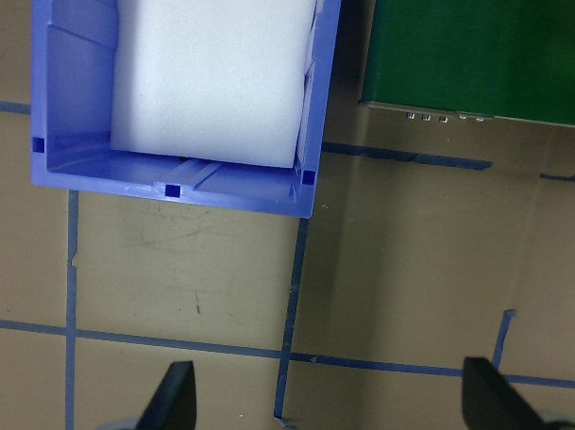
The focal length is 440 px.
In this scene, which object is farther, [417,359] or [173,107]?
[417,359]

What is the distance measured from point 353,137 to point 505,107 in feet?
0.454

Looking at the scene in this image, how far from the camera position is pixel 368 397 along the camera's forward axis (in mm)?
506

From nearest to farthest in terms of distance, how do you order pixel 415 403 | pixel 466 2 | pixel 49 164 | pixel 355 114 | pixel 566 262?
1. pixel 49 164
2. pixel 466 2
3. pixel 355 114
4. pixel 566 262
5. pixel 415 403

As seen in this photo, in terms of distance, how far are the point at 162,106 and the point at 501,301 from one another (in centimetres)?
40.5

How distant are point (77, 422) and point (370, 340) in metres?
0.359

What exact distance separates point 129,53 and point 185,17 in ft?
0.192

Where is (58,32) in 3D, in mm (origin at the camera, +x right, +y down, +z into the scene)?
(-156, -125, 298)

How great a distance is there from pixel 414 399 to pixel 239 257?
10.34 inches

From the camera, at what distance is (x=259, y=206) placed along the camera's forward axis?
309 millimetres

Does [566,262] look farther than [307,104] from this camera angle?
Yes

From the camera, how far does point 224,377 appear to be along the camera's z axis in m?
0.503

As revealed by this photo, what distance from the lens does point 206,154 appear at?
0.404m

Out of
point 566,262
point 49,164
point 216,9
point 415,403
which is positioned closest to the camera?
point 49,164

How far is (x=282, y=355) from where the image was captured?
0.495 metres

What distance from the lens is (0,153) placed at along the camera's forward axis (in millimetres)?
445

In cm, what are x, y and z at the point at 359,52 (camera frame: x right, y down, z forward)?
(6.9, -15.6, 41.6)

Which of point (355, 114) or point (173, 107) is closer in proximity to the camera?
point (173, 107)

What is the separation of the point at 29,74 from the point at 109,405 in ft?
1.227

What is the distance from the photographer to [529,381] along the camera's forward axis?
49.9cm

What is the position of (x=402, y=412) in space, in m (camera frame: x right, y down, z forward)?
(0.135, 0.232, 0.511)

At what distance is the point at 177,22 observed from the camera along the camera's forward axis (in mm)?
380

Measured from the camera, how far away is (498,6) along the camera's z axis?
340 millimetres
